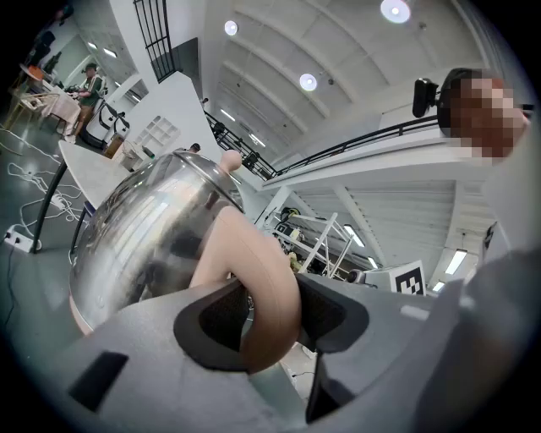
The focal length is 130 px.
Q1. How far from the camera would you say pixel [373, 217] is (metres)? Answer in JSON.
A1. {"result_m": 2.51}

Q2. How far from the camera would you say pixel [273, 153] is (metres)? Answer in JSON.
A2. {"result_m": 7.94}

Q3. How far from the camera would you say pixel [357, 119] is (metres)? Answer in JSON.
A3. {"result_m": 3.07}

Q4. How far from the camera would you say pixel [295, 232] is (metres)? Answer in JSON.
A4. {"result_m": 2.01}

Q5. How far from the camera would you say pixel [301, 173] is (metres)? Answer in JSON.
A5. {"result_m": 3.09}

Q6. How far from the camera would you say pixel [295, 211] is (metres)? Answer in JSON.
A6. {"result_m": 2.42}

